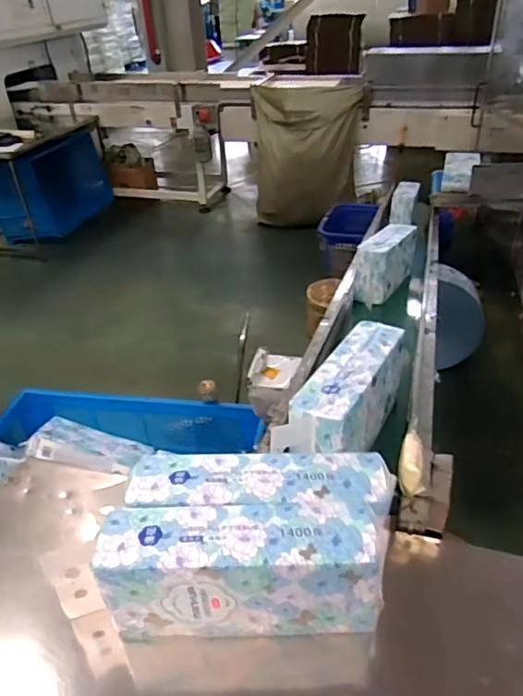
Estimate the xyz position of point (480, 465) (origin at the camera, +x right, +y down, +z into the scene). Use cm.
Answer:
(79.1, 42.7, 191.4)

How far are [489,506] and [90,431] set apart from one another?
4.522 ft

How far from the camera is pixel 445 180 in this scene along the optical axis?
97.01 inches

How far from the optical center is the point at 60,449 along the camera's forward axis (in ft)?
5.217

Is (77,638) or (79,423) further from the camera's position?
(79,423)

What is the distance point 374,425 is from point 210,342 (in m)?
1.839

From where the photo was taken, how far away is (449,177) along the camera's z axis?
2.449 m

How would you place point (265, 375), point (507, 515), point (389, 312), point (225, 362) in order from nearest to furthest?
point (265, 375) < point (389, 312) < point (507, 515) < point (225, 362)

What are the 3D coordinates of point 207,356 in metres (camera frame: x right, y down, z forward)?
(-0.258, 0.042, 2.521)

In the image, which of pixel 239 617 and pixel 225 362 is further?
pixel 225 362

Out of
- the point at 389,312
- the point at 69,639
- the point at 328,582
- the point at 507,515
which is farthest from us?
the point at 507,515

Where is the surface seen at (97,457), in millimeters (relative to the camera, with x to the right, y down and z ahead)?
(-494, 330, 1592)

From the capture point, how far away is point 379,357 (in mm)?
909

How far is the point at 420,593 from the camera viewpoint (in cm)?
79.0

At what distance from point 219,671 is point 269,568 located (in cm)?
26.0

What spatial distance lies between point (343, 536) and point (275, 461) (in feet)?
0.498

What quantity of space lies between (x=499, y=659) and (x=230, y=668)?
36.5 centimetres

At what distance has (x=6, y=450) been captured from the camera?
5.077ft

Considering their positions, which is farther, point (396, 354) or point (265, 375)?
point (265, 375)

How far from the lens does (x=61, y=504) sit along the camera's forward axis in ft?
3.000

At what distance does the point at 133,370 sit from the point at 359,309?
1449 millimetres

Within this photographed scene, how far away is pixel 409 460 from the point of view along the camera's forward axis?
0.805 metres

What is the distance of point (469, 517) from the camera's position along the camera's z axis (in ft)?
6.095
